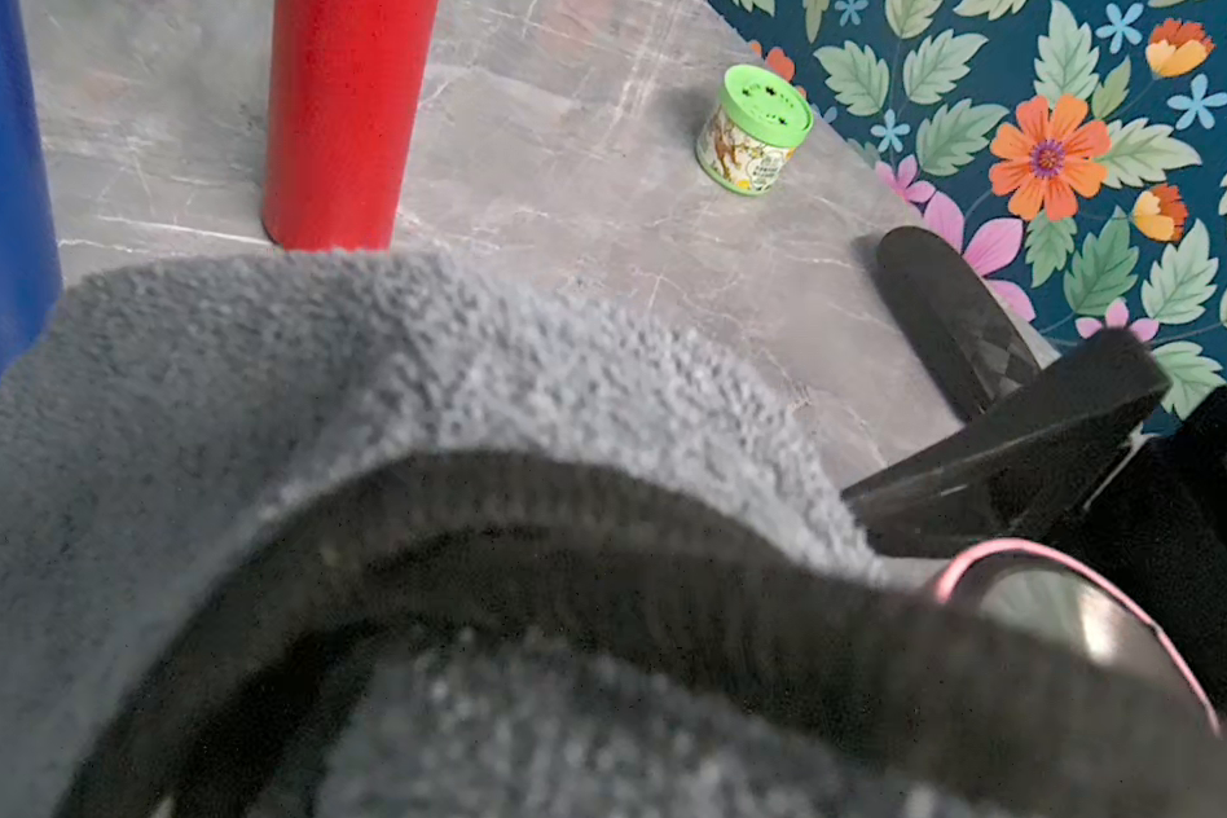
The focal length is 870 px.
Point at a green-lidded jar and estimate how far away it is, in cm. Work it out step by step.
Location: (755, 133)
Edges: (716, 179), (783, 79)
Span in the image = √((783 - 716)² + (179 - 79)²) = 120 px
Real span ≈ 8.2 cm
Depth = focal length × real span / span in the image = 870 × 8.2 / 120 = 59.4 cm
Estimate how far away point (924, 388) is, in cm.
56.5
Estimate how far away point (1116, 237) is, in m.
0.654
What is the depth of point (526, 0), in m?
0.659
